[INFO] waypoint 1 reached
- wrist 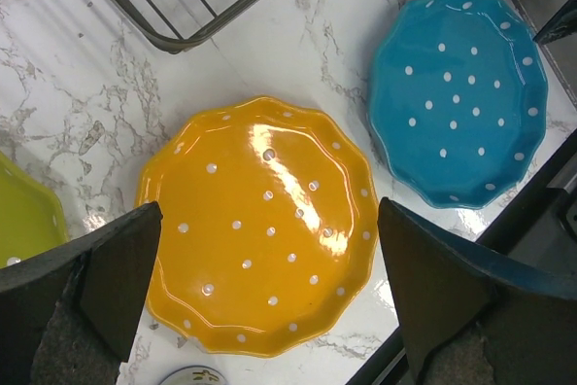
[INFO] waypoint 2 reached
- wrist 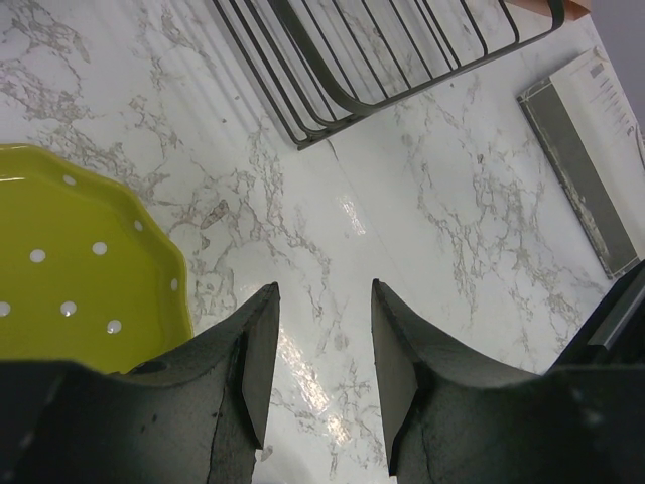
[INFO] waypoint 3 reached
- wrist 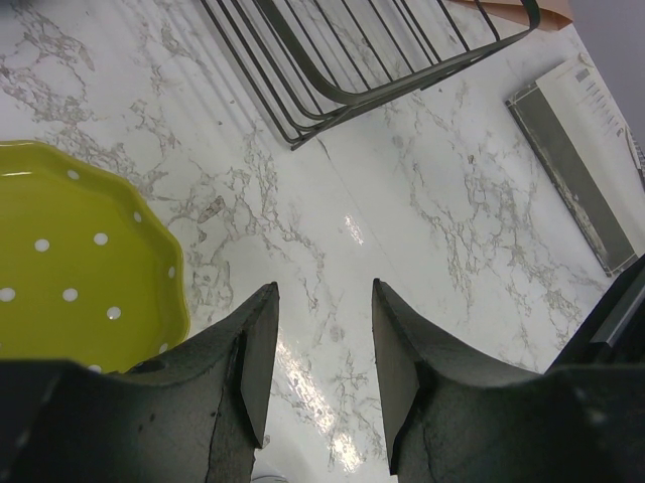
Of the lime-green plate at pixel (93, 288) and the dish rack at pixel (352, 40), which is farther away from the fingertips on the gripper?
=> The dish rack.
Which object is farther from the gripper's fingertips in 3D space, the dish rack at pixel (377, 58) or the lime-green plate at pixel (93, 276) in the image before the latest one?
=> The dish rack.
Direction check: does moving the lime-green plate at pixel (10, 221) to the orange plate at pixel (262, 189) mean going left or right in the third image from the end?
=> Right.
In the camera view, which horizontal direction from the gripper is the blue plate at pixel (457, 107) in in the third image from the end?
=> Right.
